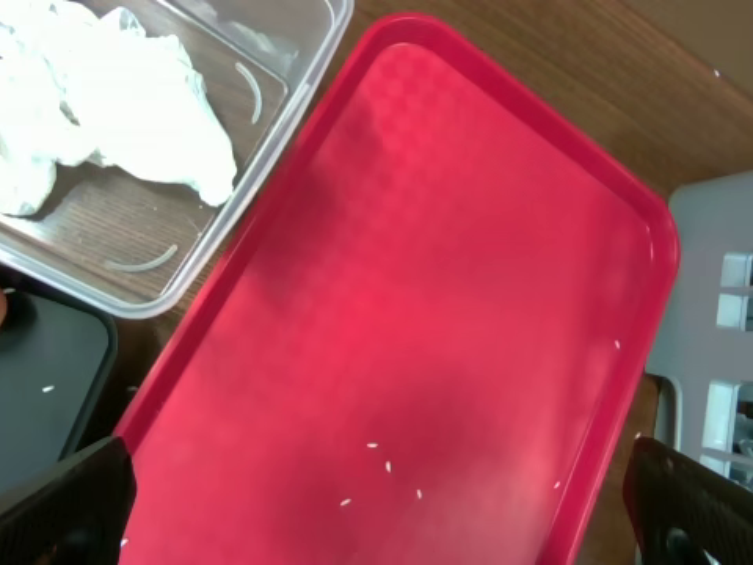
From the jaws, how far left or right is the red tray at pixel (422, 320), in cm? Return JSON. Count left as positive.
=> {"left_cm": -2.6}
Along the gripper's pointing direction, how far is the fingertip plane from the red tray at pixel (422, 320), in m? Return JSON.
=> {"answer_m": 0.223}
